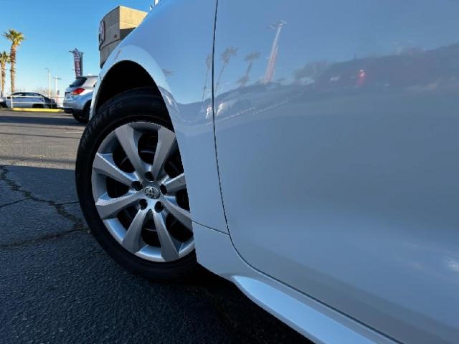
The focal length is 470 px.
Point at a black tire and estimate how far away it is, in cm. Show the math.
Location: (85, 160)
Opposite edges: (111, 100), (140, 275)
Size in the image = √((140 - 111)² + (275 - 100)²) = 177 px
Actual size ≈ 59.7 cm
Depth = focal length · actual size / size in the image = 470 · 59.7 / 177 = 158.5 cm
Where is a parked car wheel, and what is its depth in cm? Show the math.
Location: (136, 187)
Opposite edges: (115, 96), (158, 279)
Size in the image = √((158 - 115)² + (279 - 96)²) = 188 px
Actual size ≈ 62.3 cm
Depth = focal length · actual size / size in the image = 470 · 62.3 / 188 = 155.8 cm
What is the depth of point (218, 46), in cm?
125.4
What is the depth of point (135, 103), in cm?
152.0
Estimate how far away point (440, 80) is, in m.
0.949
